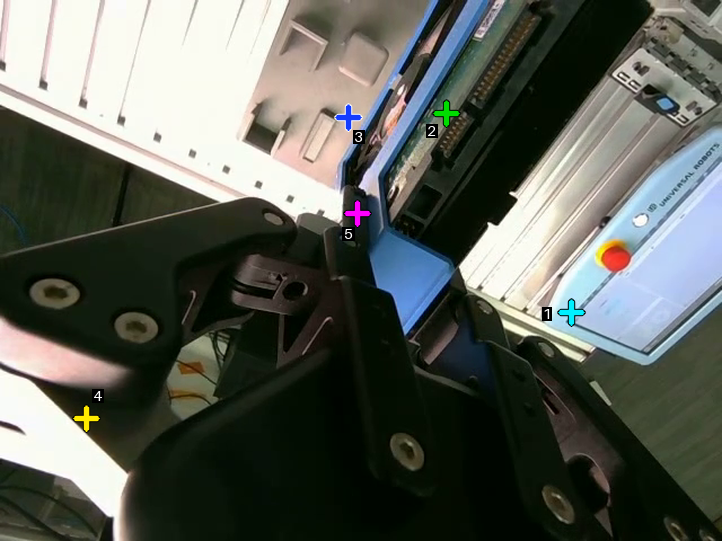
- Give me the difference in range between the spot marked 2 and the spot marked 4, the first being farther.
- roughly 7.0 cm
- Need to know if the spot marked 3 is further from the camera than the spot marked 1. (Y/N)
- N
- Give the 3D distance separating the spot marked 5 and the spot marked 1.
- roughly 51.7 cm
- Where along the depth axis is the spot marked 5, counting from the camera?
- roughly 14.7 cm
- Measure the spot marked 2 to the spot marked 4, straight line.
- roughly 11.8 cm
